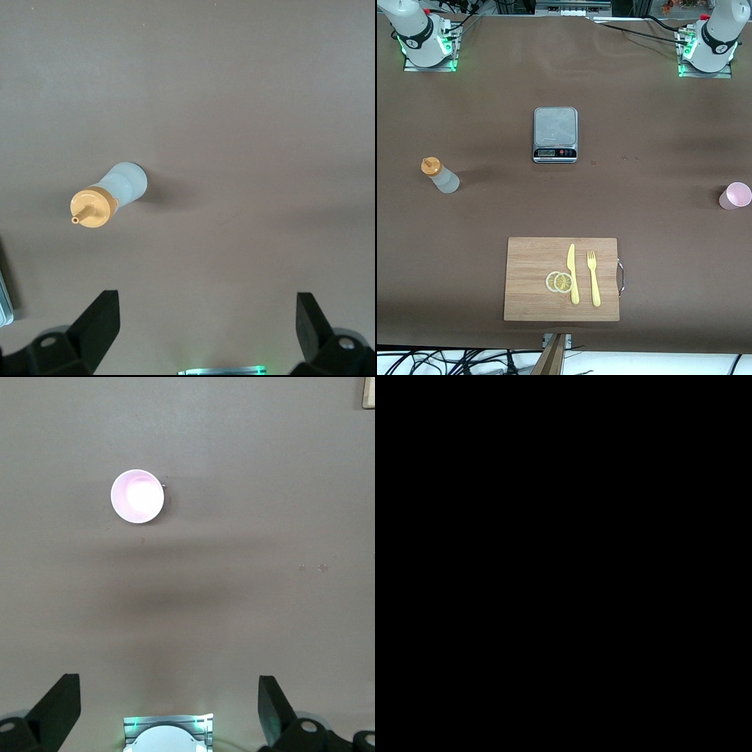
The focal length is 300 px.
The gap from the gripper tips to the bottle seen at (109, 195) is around 28.6 centimeters.
